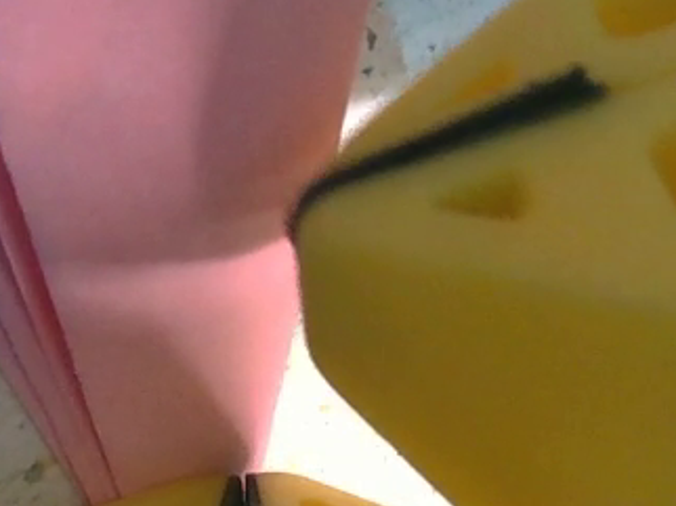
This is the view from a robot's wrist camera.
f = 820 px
Pixel (305, 408) and pixel (244, 11) differ in depth, and the closer of them is pixel (244, 11).
Along the camera's viewing axis, pixel (572, 9) is 0.063 m out.
Along the camera's viewing axis, pixel (265, 406) is 0.090 m out.
The estimated depth of pixel (202, 234) from the camera is 0.067 m.
Pixel (433, 158) appears at a camera distance of 0.055 m.
Pixel (24, 93) has a depth from the camera of 0.052 m.
Pixel (433, 158) and pixel (572, 9) are 0.018 m apart.
